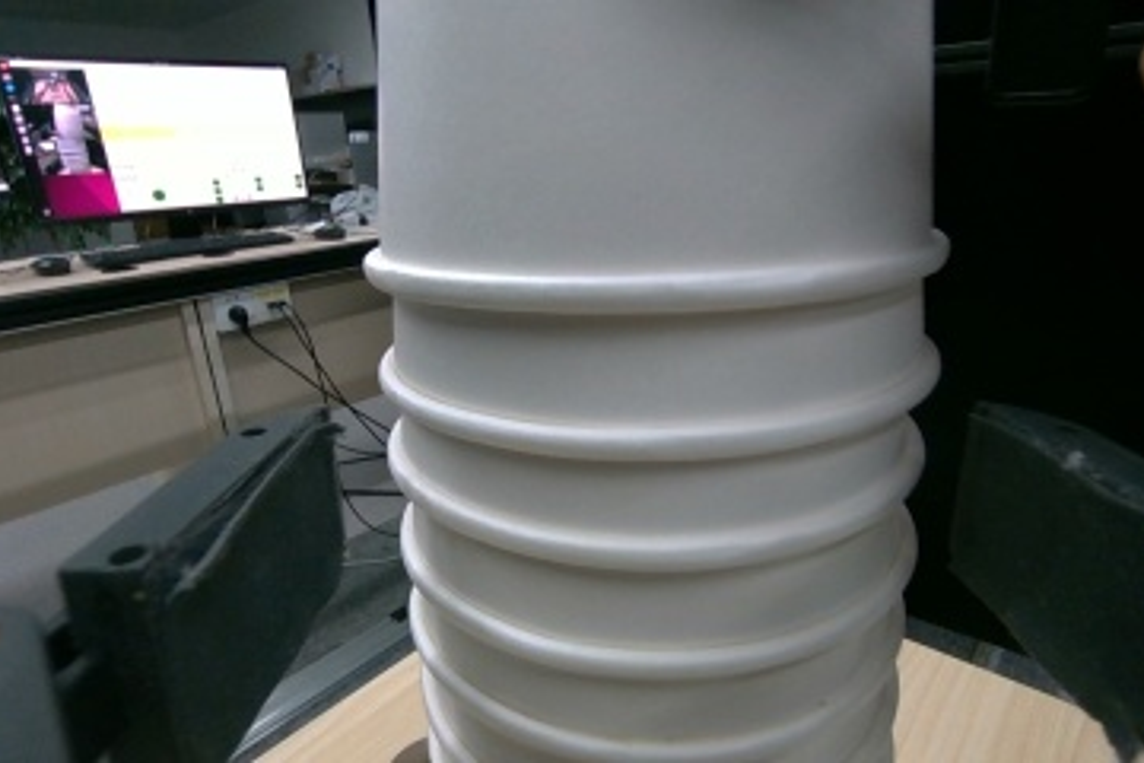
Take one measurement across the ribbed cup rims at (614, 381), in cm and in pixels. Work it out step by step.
Physical span ≈ 6.2 cm
Opposite edges: (382, 381), (935, 381)
Span in pixels = 935 - 382 = 553 px
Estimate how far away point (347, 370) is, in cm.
166.5
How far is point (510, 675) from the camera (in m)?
0.077
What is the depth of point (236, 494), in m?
0.073
